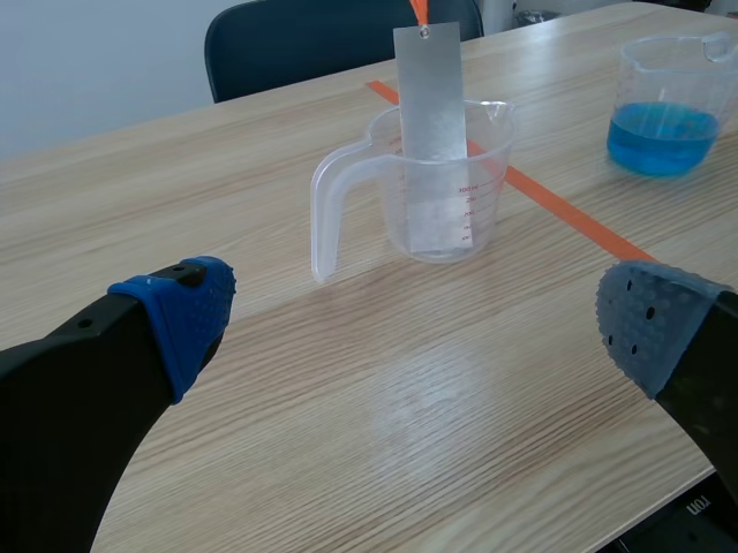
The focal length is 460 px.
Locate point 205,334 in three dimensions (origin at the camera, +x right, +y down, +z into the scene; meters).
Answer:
(-0.039, 0.012, 0.106)

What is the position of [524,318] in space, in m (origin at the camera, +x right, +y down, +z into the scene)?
(0.092, 0.021, 0.277)

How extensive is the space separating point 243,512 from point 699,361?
0.193 meters

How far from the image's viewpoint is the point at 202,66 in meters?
1.248

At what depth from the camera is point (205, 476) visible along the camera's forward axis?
0.218 m

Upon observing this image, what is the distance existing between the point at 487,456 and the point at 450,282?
12.3 cm

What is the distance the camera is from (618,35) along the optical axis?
0.664 metres

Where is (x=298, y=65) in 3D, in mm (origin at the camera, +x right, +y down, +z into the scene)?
(-118, -346, 709)

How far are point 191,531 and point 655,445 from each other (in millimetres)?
218

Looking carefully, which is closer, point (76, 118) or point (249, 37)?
point (249, 37)

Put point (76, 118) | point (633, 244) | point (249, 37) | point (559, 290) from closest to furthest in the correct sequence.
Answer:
point (559, 290), point (633, 244), point (249, 37), point (76, 118)

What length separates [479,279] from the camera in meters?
0.305

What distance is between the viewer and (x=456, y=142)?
314mm

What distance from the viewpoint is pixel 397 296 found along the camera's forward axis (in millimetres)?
300

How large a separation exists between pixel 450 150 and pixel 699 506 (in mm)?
241

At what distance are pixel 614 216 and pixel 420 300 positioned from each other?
17.4 cm

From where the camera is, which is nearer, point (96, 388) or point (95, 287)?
point (96, 388)

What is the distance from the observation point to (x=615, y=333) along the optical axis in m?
0.103

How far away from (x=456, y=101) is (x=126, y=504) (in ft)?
0.995

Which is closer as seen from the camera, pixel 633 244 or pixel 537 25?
pixel 633 244

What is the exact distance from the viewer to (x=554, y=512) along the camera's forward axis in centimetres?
19.4

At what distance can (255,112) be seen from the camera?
1.815ft

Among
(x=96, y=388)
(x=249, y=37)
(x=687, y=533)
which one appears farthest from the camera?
(x=249, y=37)
